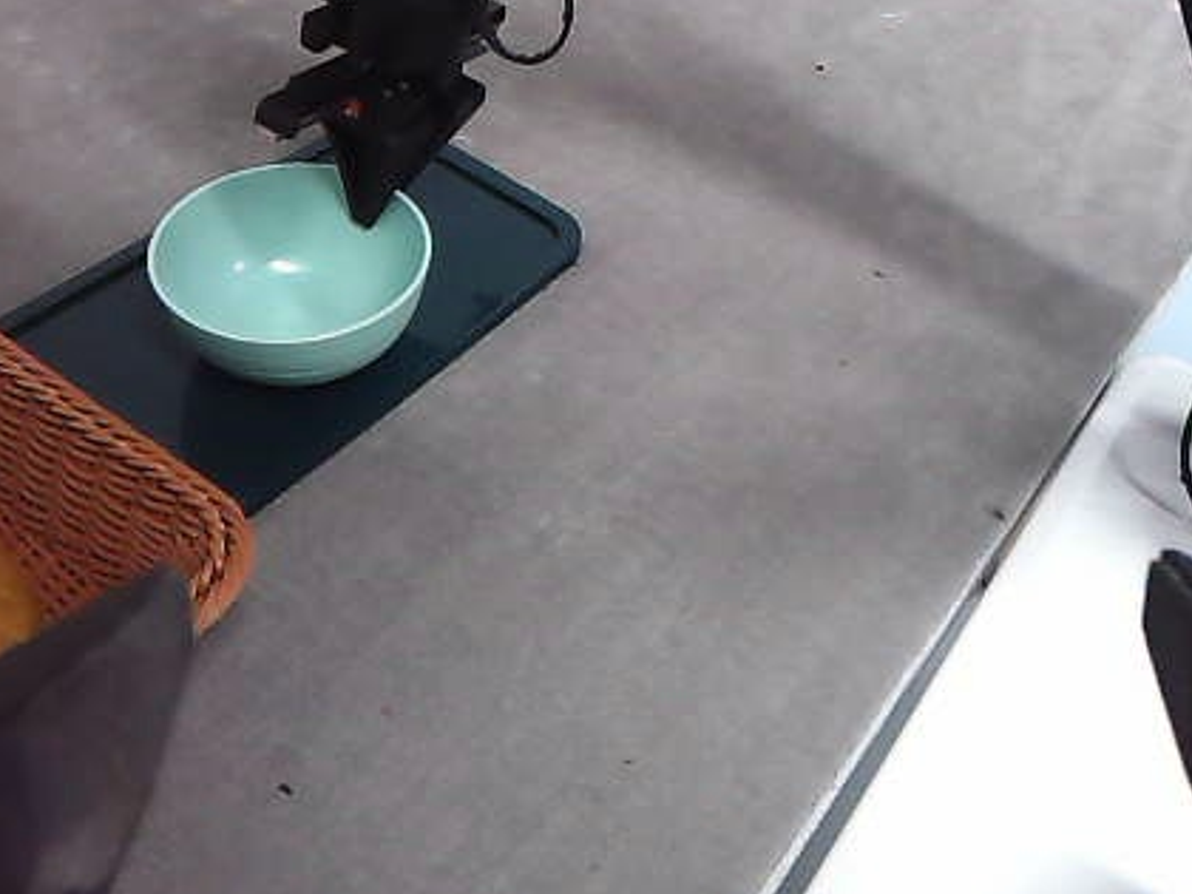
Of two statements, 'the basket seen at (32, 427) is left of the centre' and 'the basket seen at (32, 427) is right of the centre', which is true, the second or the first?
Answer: the first
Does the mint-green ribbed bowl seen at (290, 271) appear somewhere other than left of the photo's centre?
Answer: no
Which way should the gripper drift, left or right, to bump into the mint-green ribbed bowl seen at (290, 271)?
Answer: left
